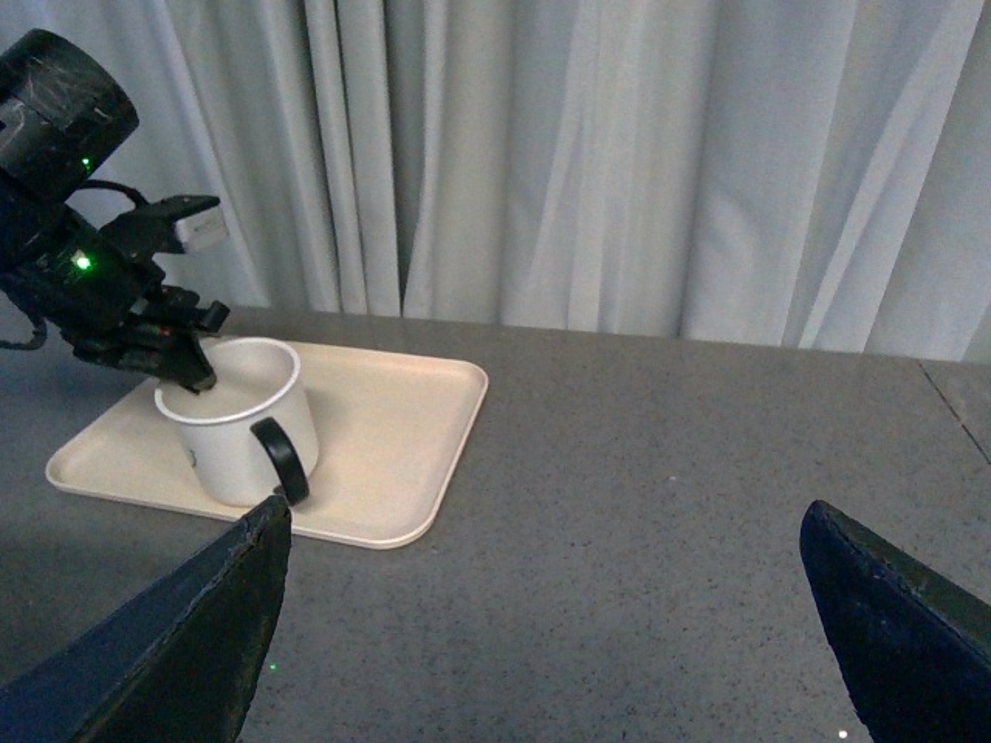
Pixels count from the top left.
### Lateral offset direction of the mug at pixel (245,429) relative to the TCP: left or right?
From what I can see, left.

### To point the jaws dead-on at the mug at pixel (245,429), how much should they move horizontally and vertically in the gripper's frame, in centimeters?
Shift 17.2 centimeters left and 15.9 centimeters down.

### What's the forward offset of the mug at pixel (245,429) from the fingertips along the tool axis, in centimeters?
Close to 25.3 centimeters.

